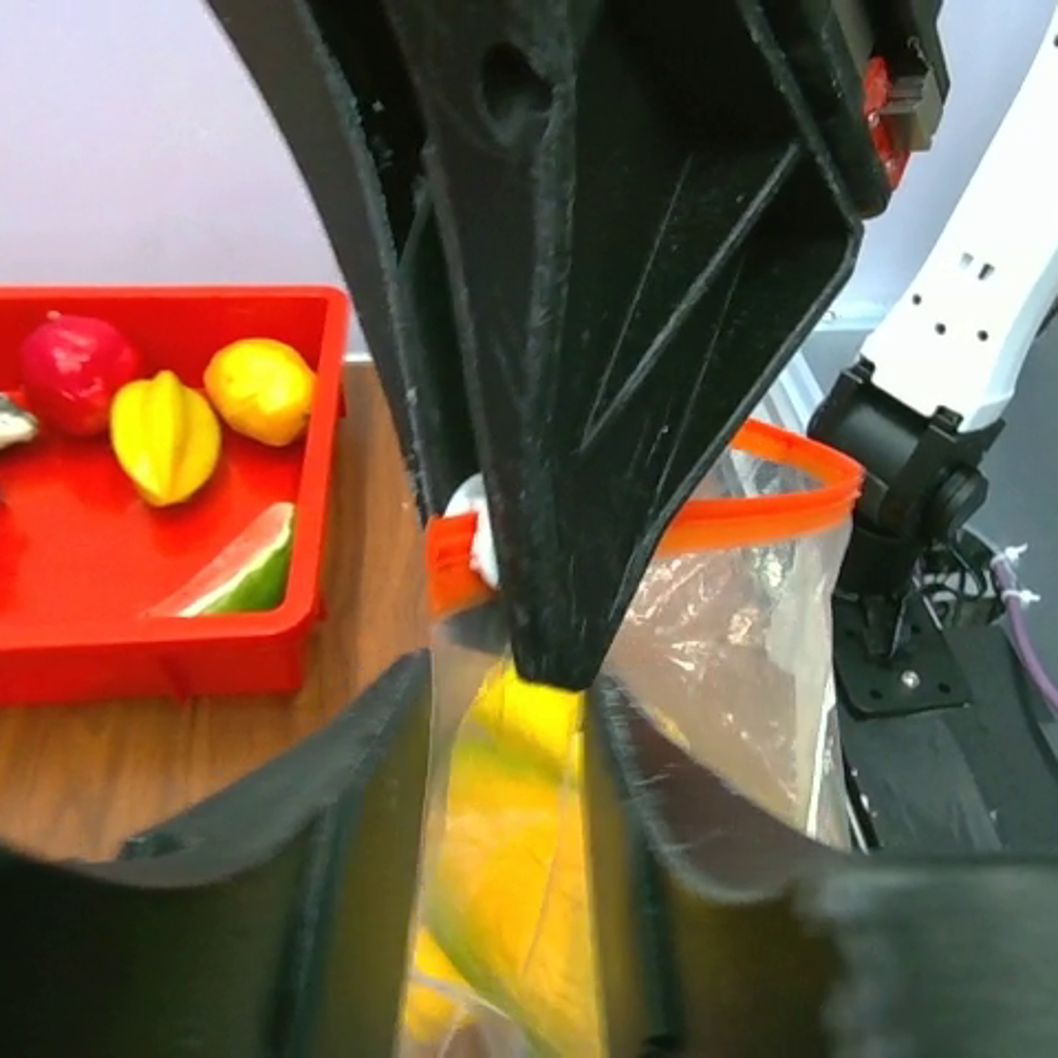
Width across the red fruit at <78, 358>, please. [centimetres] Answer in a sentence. For the red fruit at <78, 358>, the width is 5.9 centimeters.
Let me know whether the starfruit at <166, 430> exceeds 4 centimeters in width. Yes.
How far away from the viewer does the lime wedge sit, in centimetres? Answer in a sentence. The distance from the camera to the lime wedge is 44.4 centimeters.
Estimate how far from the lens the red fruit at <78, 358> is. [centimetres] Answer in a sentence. Looking through the camera, the red fruit at <78, 358> is about 52.0 centimeters away.
